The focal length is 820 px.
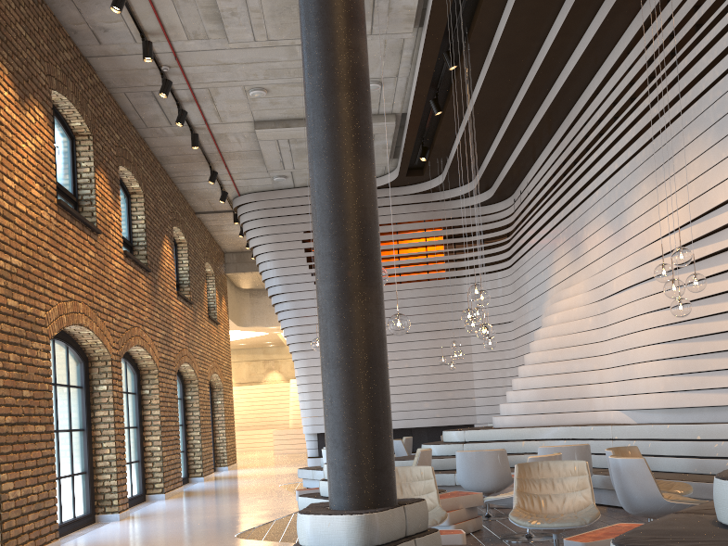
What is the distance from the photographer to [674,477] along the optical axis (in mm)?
8267

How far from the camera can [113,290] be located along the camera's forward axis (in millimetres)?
11450

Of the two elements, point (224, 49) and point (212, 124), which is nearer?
point (224, 49)

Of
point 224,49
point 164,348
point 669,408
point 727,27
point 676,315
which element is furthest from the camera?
point 164,348

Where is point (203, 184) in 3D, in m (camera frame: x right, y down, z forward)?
(-3.30, -1.78, 17.08)

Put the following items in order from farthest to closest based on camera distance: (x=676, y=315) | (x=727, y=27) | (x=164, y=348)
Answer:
(x=164, y=348) > (x=727, y=27) > (x=676, y=315)

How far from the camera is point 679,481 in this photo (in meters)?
8.02

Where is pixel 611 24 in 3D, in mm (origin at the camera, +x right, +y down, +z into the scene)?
(2774, -2758, 9627)

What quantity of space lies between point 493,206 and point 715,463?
9.60 m

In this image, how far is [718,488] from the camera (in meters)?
2.84

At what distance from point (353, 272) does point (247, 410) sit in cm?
3207

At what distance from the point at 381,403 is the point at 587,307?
7360 millimetres

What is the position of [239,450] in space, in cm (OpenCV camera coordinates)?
(-539, 769, 3472)

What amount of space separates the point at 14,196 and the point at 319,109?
4.77 m

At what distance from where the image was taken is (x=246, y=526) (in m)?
9.22

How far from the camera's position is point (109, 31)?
34.5 ft

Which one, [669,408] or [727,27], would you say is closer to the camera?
[727,27]

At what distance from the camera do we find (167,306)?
15149 mm

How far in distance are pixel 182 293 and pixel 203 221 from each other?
2879mm

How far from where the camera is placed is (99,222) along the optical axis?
11.1 m

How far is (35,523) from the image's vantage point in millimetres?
7769

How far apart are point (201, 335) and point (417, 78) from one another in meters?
9.06
